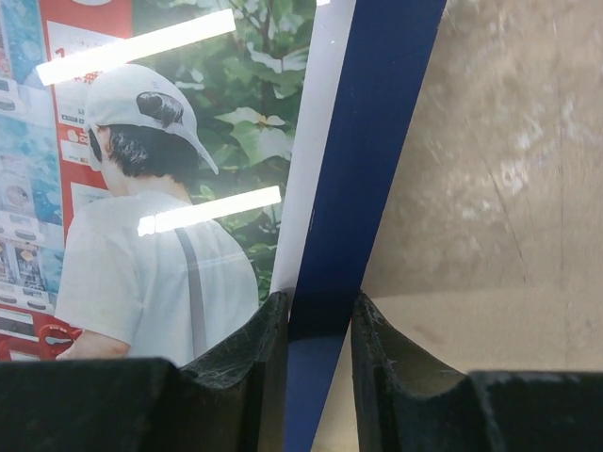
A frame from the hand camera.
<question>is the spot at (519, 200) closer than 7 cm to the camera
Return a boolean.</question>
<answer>False</answer>
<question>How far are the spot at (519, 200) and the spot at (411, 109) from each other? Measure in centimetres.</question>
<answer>4.7</answer>
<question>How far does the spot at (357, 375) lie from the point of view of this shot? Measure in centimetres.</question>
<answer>11.8</answer>
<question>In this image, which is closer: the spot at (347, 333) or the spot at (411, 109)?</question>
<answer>spot at (411, 109)</answer>
